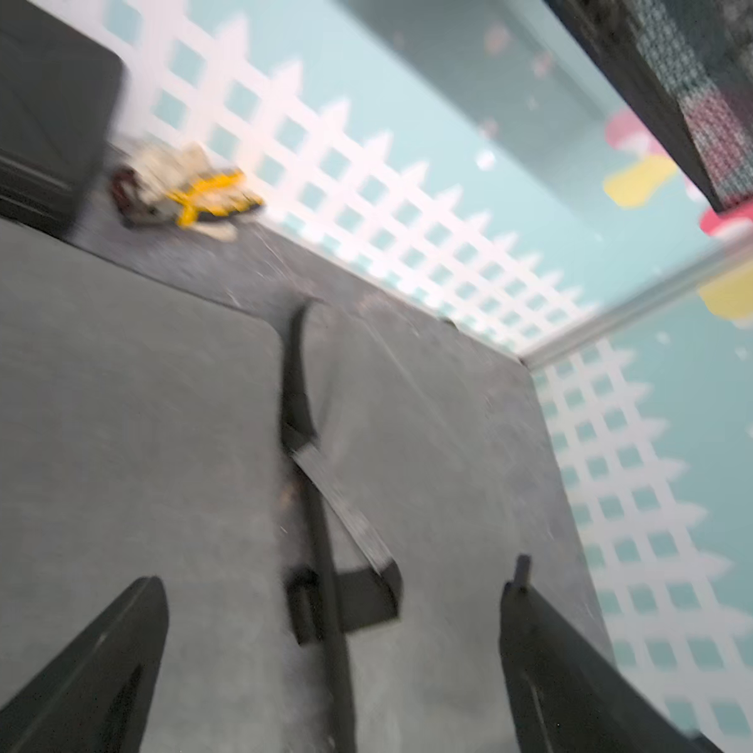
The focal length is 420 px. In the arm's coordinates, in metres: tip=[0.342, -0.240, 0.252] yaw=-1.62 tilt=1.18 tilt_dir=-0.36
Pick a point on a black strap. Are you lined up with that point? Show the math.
Black strap: pixel (346, 600)
Where the gripper would land if it went straight down: (108, 649)
Offset right in the picture ≈ 0.164 m
Offset up in the picture ≈ 0.034 m
Picture right, in the arm's axes = (cos(yaw), sin(yaw)) = (cos(-1.62), sin(-1.62)) = (-0.049, -0.999)
Picture up, in the arm's axes = (-sin(yaw), cos(yaw)) = (0.999, -0.049)
Move = offset right × picture right + offset up × picture up = 0.164 × (-0.049, -0.999) + 0.034 × (0.999, -0.049) = (0.026, -0.166) m
Target = tip + move = (0.342, -0.240) + (0.026, -0.166) = (0.368, -0.406) m
Distance to move = √(0.026² + (-0.166)²) = 0.168 m
Lined up (within 0.02 m)? 0.168 ≥ 0.02, so no
